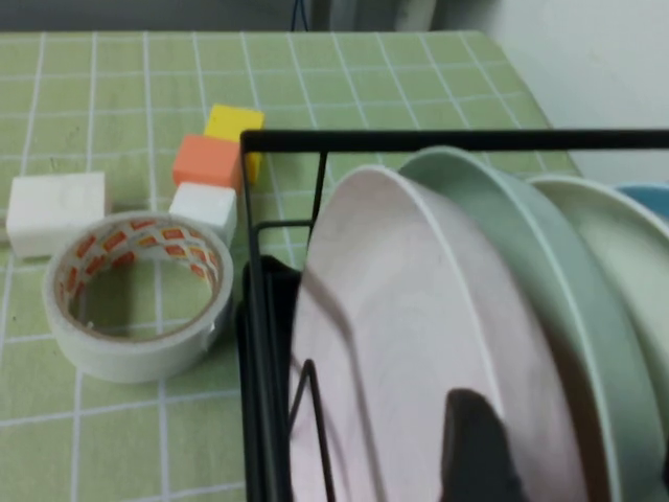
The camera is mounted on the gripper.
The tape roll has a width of 8.9 cm.
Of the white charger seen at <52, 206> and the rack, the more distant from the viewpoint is the white charger.
